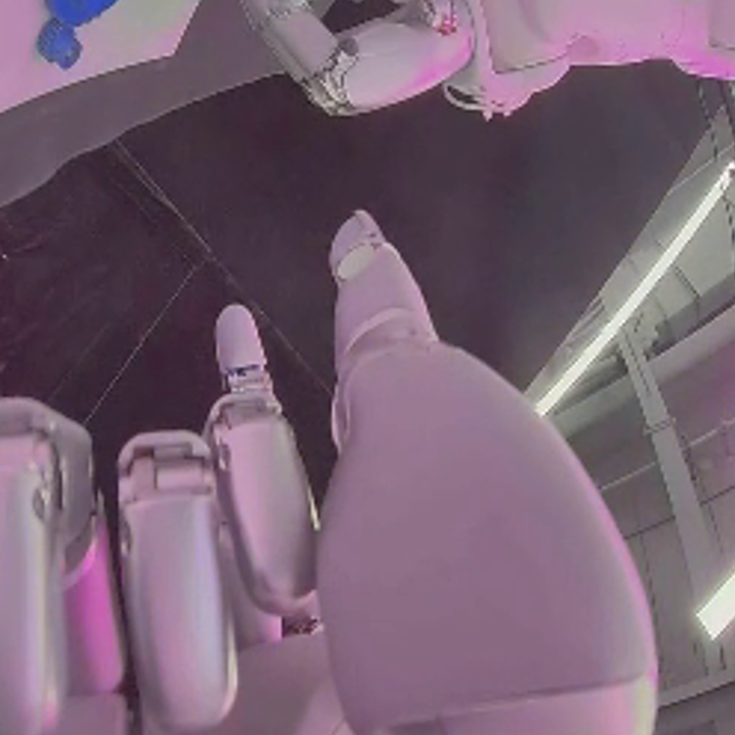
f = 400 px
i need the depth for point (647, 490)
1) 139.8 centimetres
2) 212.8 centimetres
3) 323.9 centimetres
2

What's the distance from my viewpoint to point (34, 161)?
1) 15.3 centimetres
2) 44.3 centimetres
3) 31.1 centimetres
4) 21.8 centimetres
4

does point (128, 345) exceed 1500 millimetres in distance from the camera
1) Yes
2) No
2

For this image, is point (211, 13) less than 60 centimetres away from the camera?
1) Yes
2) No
1

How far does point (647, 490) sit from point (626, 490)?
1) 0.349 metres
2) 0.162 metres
2

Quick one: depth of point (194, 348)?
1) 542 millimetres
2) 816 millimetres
2

